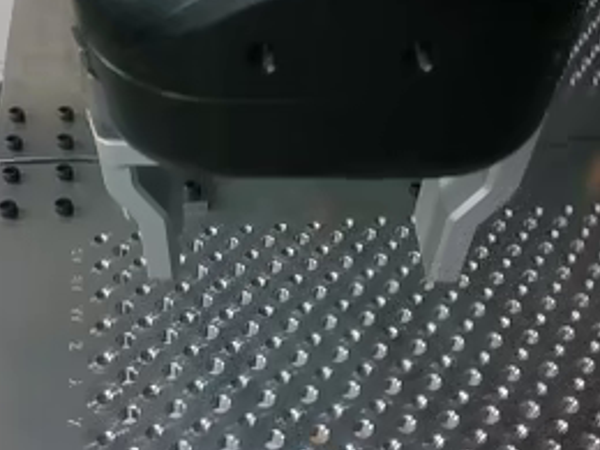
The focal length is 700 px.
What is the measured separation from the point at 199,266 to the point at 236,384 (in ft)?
0.24

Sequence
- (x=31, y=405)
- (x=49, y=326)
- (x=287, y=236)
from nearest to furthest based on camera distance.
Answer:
(x=31, y=405)
(x=49, y=326)
(x=287, y=236)

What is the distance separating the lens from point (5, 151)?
0.41m

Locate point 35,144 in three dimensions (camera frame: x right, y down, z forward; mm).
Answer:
(-162, -50, 421)

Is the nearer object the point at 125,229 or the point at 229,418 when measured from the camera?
the point at 229,418

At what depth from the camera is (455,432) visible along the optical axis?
1.038 feet

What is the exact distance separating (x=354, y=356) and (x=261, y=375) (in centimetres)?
4.6

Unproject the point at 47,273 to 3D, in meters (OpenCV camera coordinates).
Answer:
(-0.129, 0.025, 0.350)

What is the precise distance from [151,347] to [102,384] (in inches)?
1.13

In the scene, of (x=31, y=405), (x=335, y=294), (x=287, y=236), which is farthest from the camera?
(x=287, y=236)

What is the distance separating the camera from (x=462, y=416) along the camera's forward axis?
32.3cm

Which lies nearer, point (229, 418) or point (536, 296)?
point (229, 418)

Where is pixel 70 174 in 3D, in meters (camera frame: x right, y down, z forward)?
(-0.135, -0.030, 0.405)

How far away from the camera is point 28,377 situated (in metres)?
0.31

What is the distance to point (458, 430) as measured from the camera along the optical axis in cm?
31.7

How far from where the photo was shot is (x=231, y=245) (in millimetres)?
386

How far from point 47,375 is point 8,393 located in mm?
18

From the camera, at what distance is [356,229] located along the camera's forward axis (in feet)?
1.33

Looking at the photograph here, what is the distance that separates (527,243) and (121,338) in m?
0.23

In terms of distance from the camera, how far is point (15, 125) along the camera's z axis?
1.416ft

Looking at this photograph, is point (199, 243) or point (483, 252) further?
point (483, 252)

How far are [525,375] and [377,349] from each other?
70mm

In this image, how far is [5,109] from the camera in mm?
441
